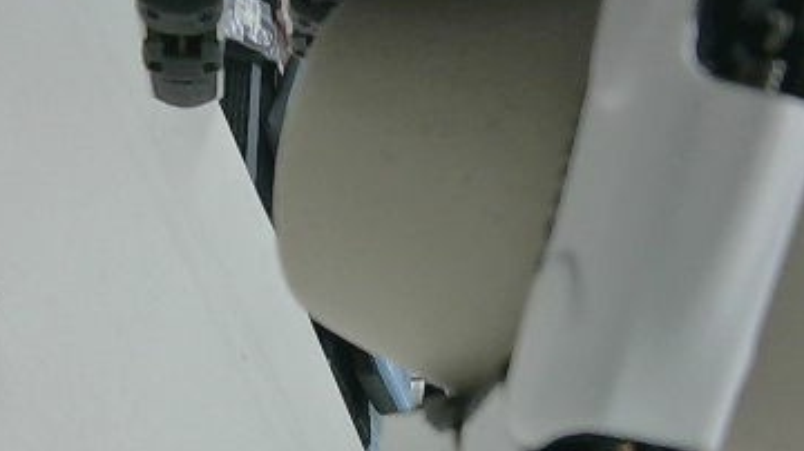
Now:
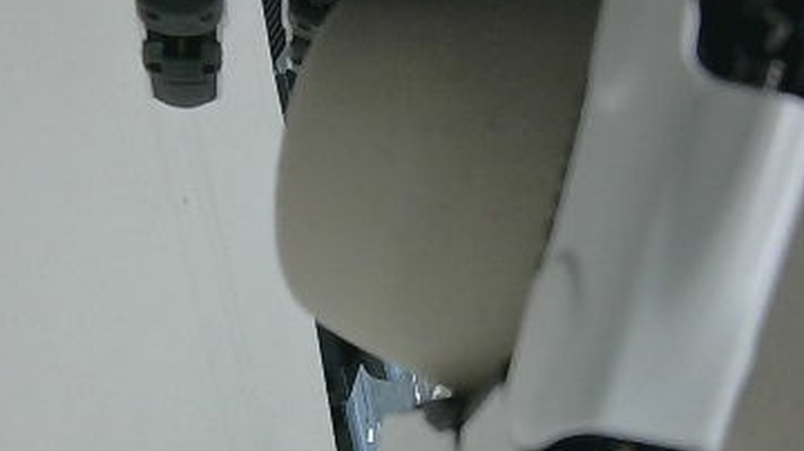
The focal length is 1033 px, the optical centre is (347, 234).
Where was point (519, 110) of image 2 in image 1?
moved
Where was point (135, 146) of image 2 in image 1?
out of view
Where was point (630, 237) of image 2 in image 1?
moved
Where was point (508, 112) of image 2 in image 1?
moved
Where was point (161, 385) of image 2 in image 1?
[150, 221]
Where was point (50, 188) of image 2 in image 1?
out of view
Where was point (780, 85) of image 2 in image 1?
on the gripper
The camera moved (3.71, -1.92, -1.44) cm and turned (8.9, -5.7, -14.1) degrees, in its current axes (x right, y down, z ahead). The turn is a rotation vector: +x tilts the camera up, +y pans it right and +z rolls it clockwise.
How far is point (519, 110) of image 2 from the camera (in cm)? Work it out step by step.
In image 1: it moved, so can't triangulate
Estimated depth: about 11.0 cm
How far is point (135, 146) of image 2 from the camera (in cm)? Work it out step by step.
In image 1: out of view, so can't triangulate
Estimated depth: about 43.6 cm
